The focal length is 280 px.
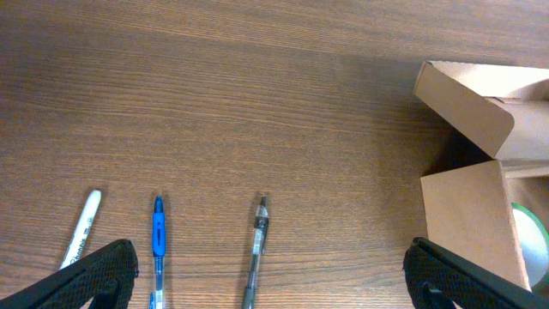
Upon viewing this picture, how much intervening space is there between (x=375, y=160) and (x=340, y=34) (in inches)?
6.75

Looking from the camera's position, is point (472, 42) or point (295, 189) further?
point (472, 42)

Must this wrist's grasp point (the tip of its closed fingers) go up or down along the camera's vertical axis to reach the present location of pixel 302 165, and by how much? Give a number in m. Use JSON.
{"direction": "up", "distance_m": 0.023}

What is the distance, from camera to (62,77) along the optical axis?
0.972 ft

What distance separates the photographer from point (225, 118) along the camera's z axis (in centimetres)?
31.2

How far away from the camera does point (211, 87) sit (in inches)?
12.54

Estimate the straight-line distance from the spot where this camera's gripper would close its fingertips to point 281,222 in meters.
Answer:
0.202

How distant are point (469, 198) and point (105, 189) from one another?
1.164 feet

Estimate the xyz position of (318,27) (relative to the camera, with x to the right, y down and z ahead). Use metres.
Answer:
(0.056, -0.165, 0.361)

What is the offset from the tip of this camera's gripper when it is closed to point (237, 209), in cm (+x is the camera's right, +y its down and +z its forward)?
(-3.9, 2.2, 19.5)

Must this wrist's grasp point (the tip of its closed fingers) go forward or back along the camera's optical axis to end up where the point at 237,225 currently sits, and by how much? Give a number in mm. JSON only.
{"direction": "forward", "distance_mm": 191}

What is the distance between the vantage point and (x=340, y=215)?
0.305 m

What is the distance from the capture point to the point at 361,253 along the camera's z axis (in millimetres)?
298

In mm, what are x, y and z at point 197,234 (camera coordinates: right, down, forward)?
(-78, 80, 278)

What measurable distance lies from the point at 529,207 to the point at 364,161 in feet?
0.721

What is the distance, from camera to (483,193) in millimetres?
250

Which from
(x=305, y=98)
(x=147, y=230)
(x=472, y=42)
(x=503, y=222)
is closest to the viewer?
(x=503, y=222)

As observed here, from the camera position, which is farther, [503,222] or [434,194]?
[434,194]

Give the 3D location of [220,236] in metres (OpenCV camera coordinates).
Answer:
(-0.056, 0.082, 0.281)

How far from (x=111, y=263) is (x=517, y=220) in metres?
0.354

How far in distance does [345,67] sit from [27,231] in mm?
380

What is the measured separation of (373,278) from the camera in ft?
0.964

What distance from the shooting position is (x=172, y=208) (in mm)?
281

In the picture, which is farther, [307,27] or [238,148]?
[307,27]

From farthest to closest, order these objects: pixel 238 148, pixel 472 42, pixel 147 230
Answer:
pixel 472 42
pixel 238 148
pixel 147 230

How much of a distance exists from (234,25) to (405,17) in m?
0.239

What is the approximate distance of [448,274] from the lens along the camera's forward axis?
0.073m
